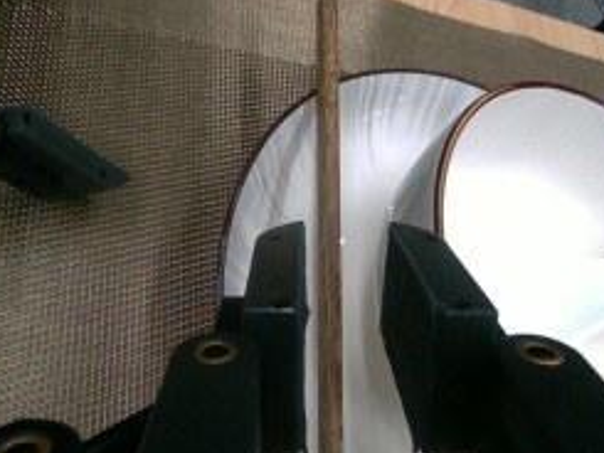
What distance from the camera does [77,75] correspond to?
0.593 ft

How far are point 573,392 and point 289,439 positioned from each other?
0.128ft

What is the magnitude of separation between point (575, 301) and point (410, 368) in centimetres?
10.2

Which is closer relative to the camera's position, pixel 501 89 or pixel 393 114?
pixel 501 89

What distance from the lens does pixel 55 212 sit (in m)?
0.16

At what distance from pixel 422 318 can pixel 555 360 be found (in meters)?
0.02

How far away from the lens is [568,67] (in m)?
0.30

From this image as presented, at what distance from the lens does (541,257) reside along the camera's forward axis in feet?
0.54

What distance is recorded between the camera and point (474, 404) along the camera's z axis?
0.08m

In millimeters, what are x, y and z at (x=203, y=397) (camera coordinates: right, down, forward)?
(-12, 20, 62)

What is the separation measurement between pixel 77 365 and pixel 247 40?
13.8 cm

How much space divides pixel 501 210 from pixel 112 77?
13.6cm

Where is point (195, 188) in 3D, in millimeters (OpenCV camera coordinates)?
(-36, -13, 182)

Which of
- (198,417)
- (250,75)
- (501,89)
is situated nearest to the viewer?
(198,417)

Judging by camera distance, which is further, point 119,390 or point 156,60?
point 156,60

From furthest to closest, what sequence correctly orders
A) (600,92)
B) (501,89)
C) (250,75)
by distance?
(600,92), (250,75), (501,89)

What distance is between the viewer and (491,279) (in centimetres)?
15.6

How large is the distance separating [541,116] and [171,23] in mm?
135

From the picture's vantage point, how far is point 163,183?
7.02 inches

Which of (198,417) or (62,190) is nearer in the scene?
(198,417)

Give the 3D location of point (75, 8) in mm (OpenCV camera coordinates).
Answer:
(-80, -77, 190)

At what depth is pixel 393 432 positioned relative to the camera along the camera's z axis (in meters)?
0.17

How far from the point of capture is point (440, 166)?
0.12 meters
